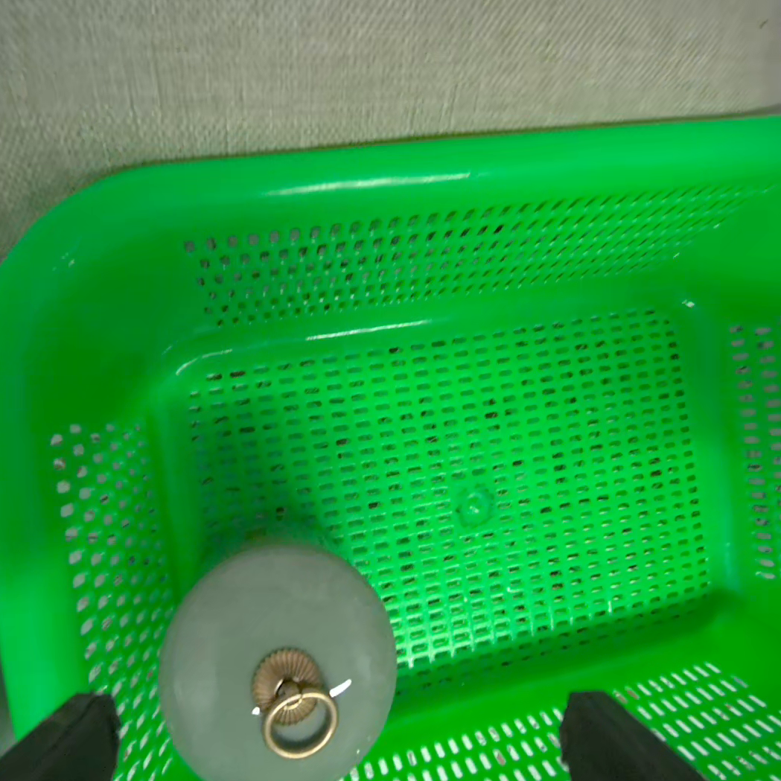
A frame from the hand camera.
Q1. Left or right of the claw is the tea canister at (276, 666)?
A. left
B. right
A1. A

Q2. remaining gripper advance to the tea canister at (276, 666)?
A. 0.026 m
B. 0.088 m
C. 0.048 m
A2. C

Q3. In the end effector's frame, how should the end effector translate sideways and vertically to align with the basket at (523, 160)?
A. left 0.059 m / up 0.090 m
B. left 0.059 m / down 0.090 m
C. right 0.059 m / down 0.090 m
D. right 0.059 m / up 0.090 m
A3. D

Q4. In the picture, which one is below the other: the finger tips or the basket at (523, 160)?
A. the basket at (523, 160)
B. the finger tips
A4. B

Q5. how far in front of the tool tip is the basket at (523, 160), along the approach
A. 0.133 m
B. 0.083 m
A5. A

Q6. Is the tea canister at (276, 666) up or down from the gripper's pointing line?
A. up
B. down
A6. B

